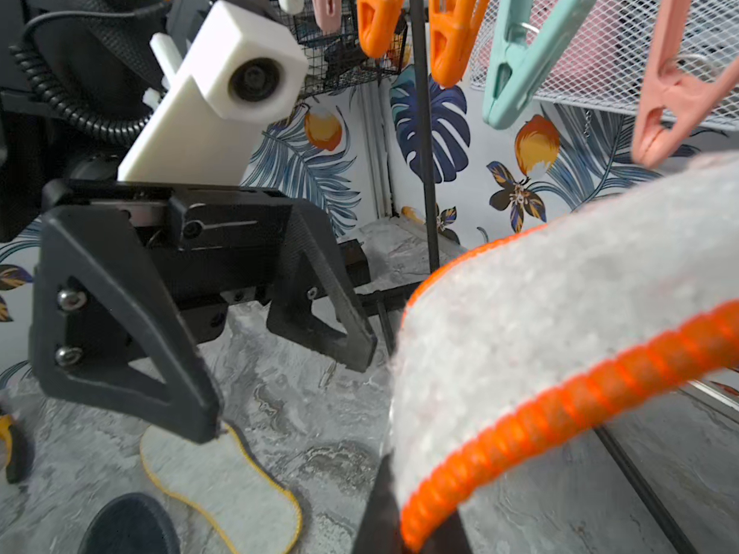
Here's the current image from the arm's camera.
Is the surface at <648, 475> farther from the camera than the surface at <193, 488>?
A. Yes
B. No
B. No
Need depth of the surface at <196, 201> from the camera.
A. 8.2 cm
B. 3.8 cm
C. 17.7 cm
C. 17.7 cm
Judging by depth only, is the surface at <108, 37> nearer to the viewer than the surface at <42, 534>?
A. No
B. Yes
B. Yes
